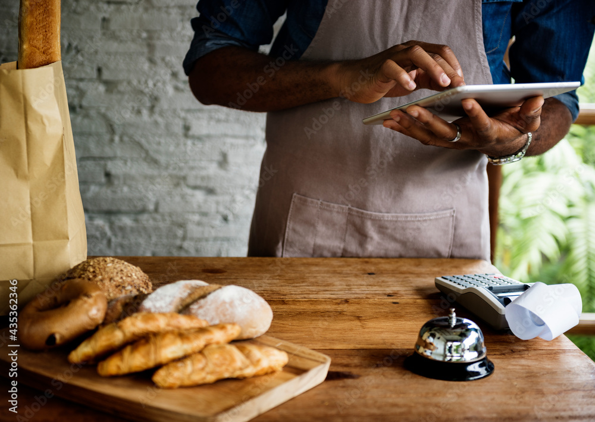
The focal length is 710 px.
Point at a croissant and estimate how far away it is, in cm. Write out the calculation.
Location: (130, 333)
Edges: (68, 355), (205, 321)
Span in the image = √((205 - 68)² + (355 - 321)²) = 141 px
Real span ≈ 13.2 cm
Distance = focal length × real span / span in the image = 710 × 13.2 / 141 = 66.5 cm
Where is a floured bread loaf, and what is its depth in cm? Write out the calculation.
Location: (213, 305)
Edges: (147, 296), (272, 315)
Span in the image = √((272 - 147)² + (315 - 296)²) = 126 px
Real span ≈ 13.1 cm
Distance = focal length × real span / span in the image = 710 × 13.1 / 126 = 73.8 cm
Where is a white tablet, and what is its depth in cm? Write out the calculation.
Location: (483, 96)
Edges: (363, 119), (579, 84)
Span in the image = √((579 - 363)² + (119 - 84)²) = 219 px
Real span ≈ 26.7 cm
Distance = focal length × real span / span in the image = 710 × 26.7 / 219 = 86.6 cm
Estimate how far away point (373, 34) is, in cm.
118.1
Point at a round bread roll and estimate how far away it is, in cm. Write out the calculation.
Location: (110, 277)
Edges: (59, 275), (152, 285)
Span in the image = √((152 - 59)² + (285 - 275)²) = 94 px
Real span ≈ 10.4 cm
Distance = focal length × real span / span in the image = 710 × 10.4 / 94 = 78.6 cm
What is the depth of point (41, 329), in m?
0.691
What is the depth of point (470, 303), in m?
0.884
